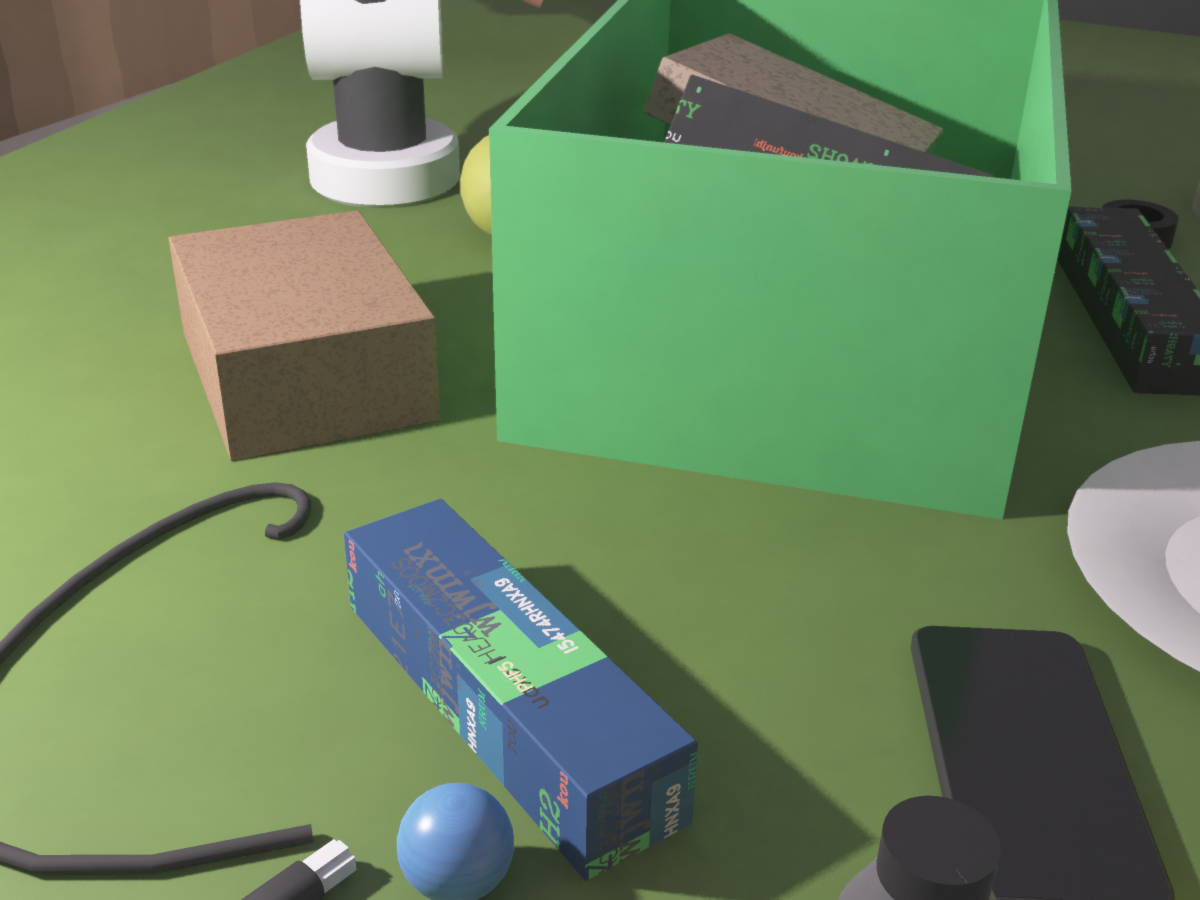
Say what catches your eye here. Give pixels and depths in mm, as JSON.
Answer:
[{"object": "phone", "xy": [1036, 763], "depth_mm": 525}]

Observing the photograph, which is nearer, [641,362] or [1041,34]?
[641,362]

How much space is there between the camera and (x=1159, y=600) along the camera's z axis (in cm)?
60.8

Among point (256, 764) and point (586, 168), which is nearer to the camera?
point (256, 764)

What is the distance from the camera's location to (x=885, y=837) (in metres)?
0.36

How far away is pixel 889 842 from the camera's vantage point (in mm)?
356

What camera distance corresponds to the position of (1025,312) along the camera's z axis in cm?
62.0

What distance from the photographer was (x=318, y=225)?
811 millimetres

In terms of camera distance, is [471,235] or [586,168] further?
[471,235]

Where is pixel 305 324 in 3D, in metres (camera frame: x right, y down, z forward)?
(-0.150, -0.064, 0.703)

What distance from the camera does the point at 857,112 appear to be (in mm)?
831

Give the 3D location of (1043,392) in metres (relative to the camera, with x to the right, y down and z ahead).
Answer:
(0.252, -0.033, 0.785)

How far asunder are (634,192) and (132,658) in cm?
30.1

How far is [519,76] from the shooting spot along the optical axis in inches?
49.98

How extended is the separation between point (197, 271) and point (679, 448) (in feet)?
0.93

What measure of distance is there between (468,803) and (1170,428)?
1.567ft

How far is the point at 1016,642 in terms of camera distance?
0.58m

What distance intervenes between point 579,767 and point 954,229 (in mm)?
295
